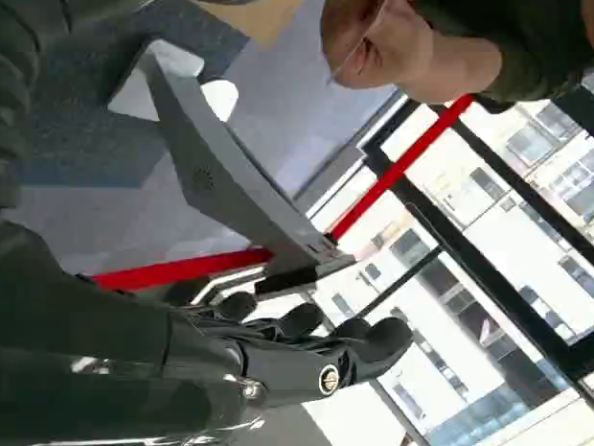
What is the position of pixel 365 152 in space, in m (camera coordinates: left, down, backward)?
(-0.556, -0.569, -3.367)

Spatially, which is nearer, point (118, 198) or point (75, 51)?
point (75, 51)

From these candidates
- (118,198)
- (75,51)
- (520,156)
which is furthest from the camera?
(520,156)

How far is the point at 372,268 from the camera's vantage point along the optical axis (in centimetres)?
328.0

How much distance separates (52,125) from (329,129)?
1.81 m

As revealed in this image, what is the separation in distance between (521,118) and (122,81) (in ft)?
7.96

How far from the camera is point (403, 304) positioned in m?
3.14

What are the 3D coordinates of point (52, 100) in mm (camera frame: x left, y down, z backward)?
(794, -398, -1341)

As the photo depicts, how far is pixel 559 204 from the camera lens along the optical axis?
2565mm

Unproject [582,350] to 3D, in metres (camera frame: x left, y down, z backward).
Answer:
(-1.661, 0.741, -2.369)

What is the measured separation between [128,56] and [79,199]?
70.6cm

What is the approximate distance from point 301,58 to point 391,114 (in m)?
1.40

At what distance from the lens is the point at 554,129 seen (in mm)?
2579

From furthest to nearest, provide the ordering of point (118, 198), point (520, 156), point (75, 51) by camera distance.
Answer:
1. point (520, 156)
2. point (118, 198)
3. point (75, 51)

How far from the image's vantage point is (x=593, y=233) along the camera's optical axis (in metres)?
2.48

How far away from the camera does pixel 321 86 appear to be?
2350 mm

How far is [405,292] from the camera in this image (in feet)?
10.29

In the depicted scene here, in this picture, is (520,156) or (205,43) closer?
(205,43)

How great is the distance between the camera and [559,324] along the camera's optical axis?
8.309ft

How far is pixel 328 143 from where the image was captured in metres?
3.03

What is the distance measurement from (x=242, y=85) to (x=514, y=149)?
1863 millimetres

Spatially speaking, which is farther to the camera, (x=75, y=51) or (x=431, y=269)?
(x=431, y=269)

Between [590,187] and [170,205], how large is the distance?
248.4 centimetres
